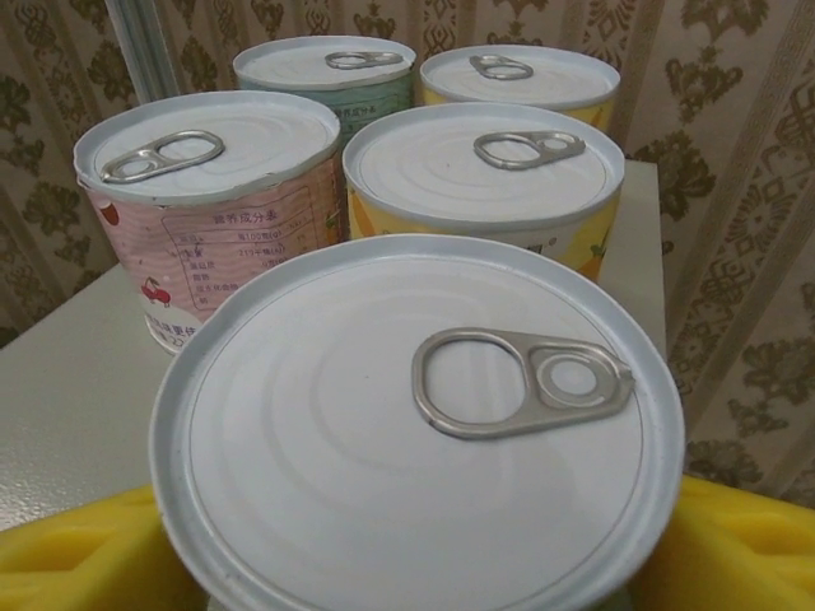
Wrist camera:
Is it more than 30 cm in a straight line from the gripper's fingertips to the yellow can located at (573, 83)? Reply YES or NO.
NO
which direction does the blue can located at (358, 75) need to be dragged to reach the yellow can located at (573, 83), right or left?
right
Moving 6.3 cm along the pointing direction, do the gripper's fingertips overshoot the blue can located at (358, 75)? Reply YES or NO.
NO
